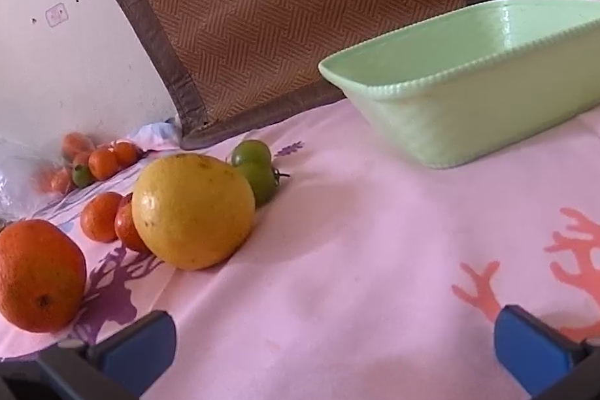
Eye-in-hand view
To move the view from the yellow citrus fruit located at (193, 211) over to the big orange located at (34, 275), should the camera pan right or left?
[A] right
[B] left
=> B
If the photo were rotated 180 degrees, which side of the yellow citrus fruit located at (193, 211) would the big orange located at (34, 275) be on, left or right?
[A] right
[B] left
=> A
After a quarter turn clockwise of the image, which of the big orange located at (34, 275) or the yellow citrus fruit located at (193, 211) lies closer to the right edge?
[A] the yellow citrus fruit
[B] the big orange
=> A
